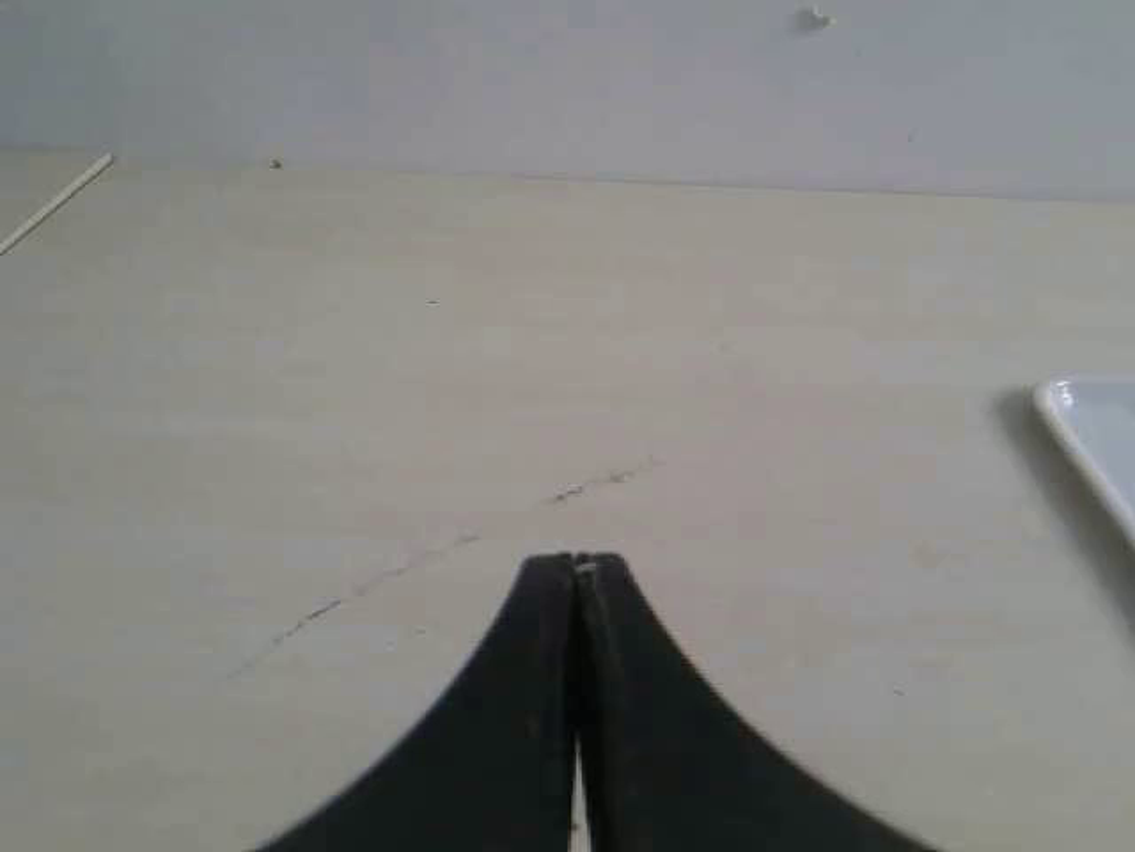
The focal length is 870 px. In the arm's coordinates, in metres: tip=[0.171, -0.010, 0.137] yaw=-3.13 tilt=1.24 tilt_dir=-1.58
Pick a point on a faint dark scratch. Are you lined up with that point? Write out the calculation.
Faint dark scratch: at (603, 481)
Spot straight below the gripper: below the image
Error right in the image ≈ 0.026 m
Error up in the image ≈ 0.200 m
Image right, in the arm's axes = (cos(yaw), sin(yaw)) = (cos(-3.13), sin(-3.13)) = (-1.000, -0.012)
Image up, in the arm's axes = (-sin(yaw), cos(yaw)) = (0.012, -1.000)
Move = error right · image right + error up · image up = 0.026 · (-1.000, -0.012) + 0.200 · (0.012, -1.000) = (-0.024, -0.200) m
Goal = tip + move = (0.171, -0.010) + (-0.024, -0.200) = (0.147, -0.210) m
Length of the move = √((-0.024)² + (-0.200)²) = 0.201 m
Lined up (within 0.02 m)? 0.201 ≥ 0.02, so no
